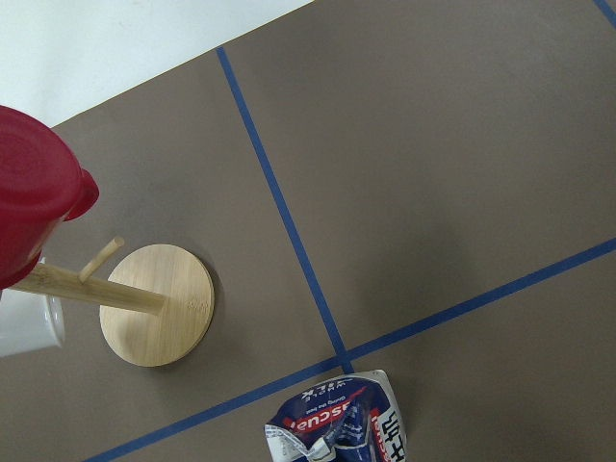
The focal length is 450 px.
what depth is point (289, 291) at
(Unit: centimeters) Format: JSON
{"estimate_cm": 45.8}
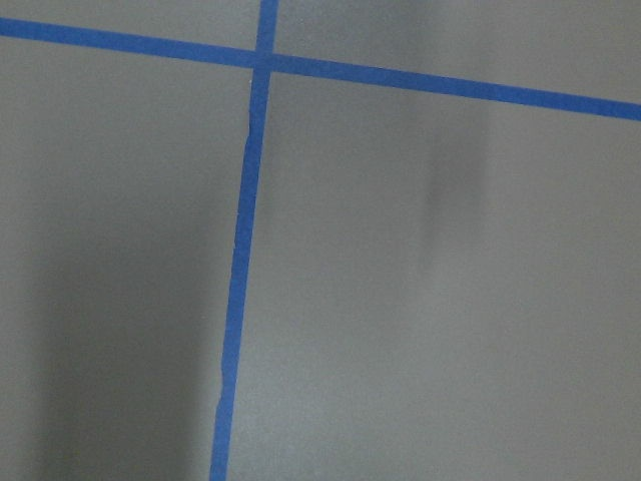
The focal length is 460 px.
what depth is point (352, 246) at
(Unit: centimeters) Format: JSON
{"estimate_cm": 27.8}
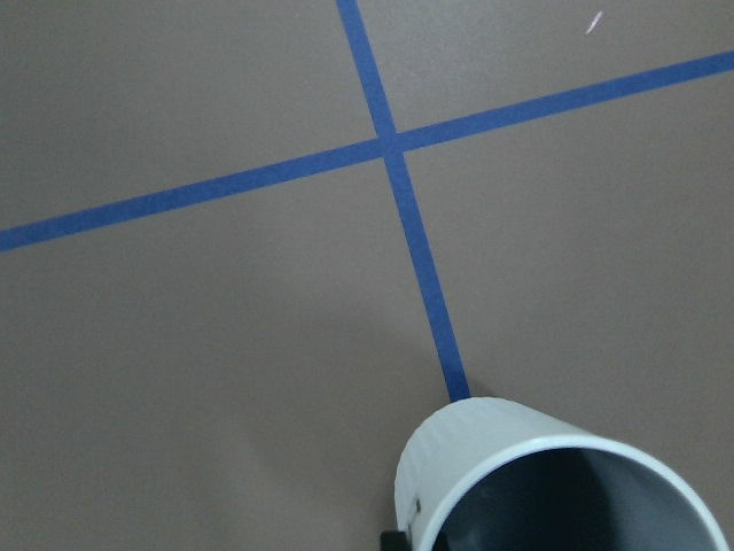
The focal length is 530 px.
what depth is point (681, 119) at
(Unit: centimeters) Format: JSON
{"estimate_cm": 26.6}
